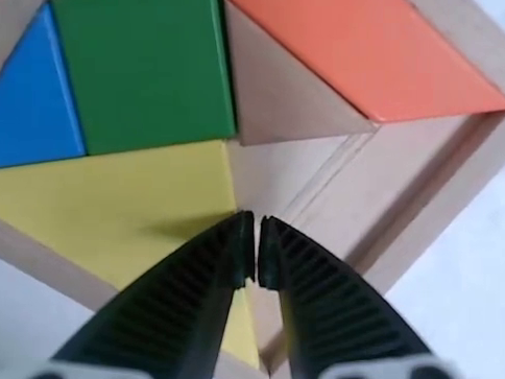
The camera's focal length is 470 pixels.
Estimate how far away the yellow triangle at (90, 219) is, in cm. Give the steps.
Real size ~ 3.3 cm
Opposite edges: (82, 158), (99, 277)
Size in the image = sqrt((99 - 82)**2 + (277 - 158)**2) = 120 px
Depth = focal length * real size / size in the image = 470 * 3.3 / 120 = 12.9 cm
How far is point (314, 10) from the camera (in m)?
0.110
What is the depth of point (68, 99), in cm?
11.2
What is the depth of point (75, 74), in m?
0.110
